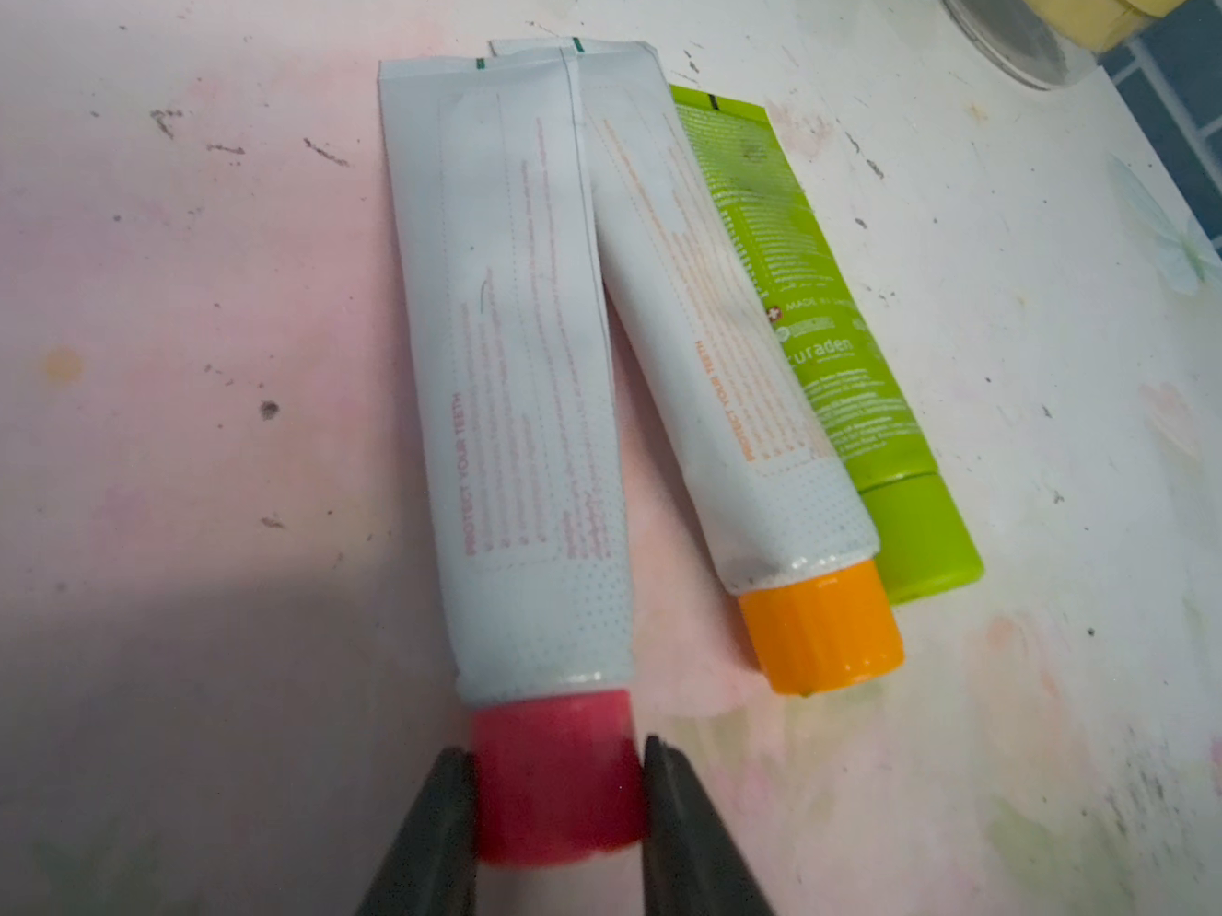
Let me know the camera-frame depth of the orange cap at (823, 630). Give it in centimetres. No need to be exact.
12 cm.
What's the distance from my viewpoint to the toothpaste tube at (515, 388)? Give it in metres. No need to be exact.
0.11 m.
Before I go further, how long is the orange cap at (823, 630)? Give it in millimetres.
27 mm.
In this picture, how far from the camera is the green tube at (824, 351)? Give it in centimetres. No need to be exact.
15 cm.
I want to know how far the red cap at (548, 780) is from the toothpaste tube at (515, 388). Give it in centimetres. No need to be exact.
6 cm.
